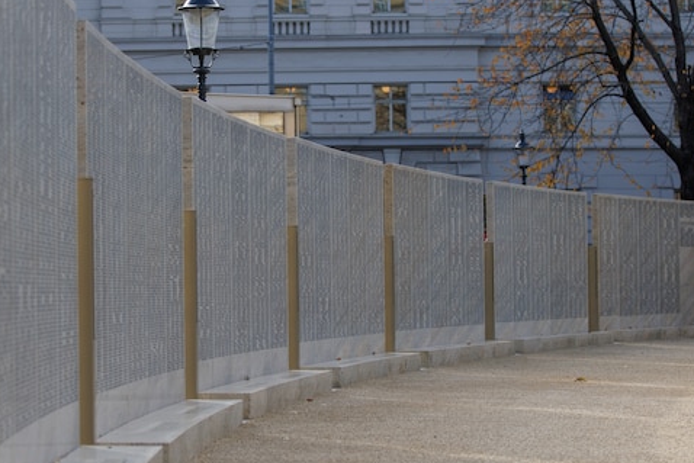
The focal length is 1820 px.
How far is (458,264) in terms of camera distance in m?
23.4

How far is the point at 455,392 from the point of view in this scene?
16470 mm

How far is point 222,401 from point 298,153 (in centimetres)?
483

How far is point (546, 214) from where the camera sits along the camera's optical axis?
1086 inches

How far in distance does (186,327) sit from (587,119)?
41893 millimetres

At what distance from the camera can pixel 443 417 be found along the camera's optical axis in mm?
13523

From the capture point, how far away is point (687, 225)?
112ft

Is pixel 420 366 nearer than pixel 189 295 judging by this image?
No

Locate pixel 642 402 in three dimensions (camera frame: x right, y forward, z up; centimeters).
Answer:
(249, 1539, -144)

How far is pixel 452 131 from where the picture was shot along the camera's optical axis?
51809 millimetres

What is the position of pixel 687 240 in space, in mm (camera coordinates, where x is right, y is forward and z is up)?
(6350, 34080, -162)

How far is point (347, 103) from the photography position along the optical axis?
5156 centimetres

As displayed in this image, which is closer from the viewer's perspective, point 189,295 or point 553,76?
point 189,295

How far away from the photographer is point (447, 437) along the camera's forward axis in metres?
11.8

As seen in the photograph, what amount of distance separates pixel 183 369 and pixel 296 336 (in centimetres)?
424

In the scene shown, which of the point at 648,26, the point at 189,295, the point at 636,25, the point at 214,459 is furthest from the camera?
the point at 648,26

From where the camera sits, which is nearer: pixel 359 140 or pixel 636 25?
pixel 636 25

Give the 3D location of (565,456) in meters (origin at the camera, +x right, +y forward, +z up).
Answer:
(1.27, 10.61, -1.31)

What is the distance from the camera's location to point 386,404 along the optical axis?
48.6 feet

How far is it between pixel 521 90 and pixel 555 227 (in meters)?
23.2

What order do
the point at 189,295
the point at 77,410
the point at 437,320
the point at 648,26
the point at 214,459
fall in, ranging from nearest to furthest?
the point at 77,410 < the point at 214,459 < the point at 189,295 < the point at 437,320 < the point at 648,26

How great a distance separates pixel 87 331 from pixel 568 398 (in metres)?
7.73

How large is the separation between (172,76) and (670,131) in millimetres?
14205
